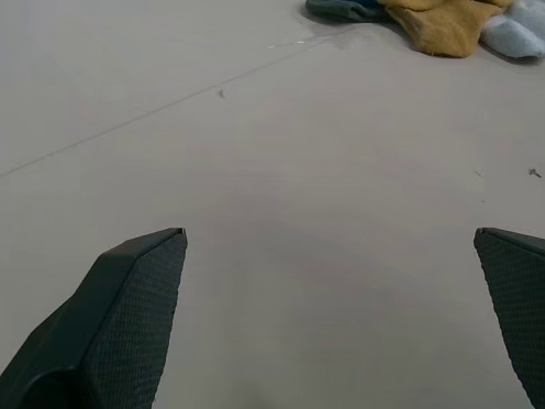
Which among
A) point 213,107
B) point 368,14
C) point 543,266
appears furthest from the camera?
point 368,14

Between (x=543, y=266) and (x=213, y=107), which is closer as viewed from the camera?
(x=543, y=266)

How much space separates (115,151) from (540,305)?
23.6 centimetres

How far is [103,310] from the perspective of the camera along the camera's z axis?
6.5cm

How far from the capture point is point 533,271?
0.077 meters

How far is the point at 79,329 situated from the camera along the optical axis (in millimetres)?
62

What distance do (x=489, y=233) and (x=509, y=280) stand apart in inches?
0.65

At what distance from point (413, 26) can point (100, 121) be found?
0.922ft

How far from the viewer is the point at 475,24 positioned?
0.396 meters

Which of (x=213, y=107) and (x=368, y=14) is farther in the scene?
(x=368, y=14)

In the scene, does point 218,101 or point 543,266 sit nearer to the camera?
point 543,266

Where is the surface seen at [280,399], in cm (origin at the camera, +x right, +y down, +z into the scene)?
(0.3, 6.7, 14.7)

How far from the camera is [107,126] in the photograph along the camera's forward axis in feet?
0.908

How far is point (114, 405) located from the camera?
0.211 feet

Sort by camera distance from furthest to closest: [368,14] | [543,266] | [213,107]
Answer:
[368,14], [213,107], [543,266]

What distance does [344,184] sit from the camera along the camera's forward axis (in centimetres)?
24.5

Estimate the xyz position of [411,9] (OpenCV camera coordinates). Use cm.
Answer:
(13.0, -18.3, 40.3)

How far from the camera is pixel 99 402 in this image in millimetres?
61

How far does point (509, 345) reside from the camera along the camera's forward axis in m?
0.087

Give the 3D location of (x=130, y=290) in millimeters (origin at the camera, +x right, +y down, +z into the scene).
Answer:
(-23, 14, 71)

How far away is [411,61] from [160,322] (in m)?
0.351
